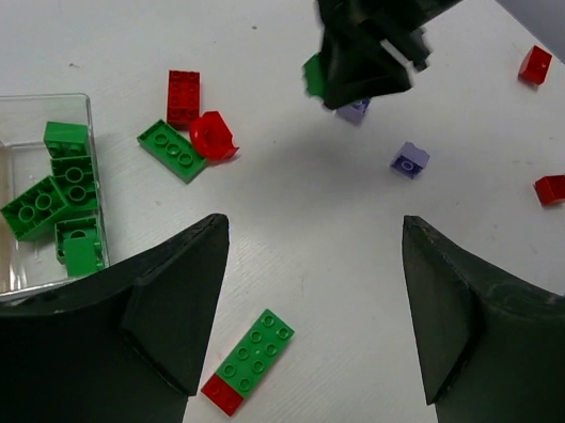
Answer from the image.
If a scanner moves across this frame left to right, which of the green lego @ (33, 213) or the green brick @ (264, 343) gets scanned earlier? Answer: The green lego
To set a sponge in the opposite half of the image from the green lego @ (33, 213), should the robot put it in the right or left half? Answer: Right
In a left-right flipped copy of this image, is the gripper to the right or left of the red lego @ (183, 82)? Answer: Left
